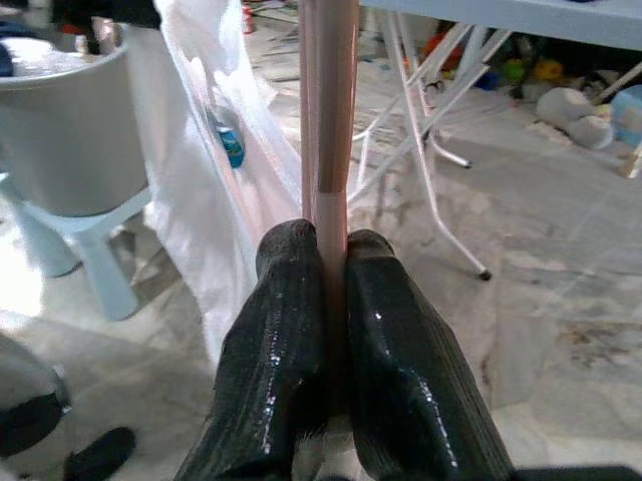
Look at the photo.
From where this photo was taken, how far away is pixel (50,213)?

~0.834 meters

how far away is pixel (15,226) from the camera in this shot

~1.157 meters

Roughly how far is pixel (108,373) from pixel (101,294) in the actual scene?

~0.179 meters

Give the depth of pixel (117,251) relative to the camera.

~1.120 meters

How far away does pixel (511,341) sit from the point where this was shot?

~1.019 meters

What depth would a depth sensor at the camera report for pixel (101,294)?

~0.941 meters

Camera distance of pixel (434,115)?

~0.955 meters

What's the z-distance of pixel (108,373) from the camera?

~0.888 meters

